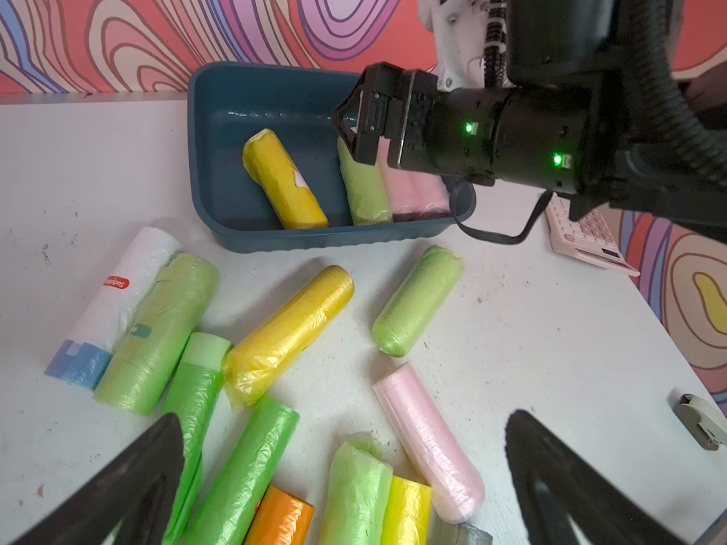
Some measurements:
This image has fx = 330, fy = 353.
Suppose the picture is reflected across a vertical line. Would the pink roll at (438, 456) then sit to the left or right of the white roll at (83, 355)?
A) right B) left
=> B
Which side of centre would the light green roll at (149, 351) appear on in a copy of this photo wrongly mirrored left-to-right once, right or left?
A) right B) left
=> A
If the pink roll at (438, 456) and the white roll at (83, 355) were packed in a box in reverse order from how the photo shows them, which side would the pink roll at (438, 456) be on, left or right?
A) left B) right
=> A
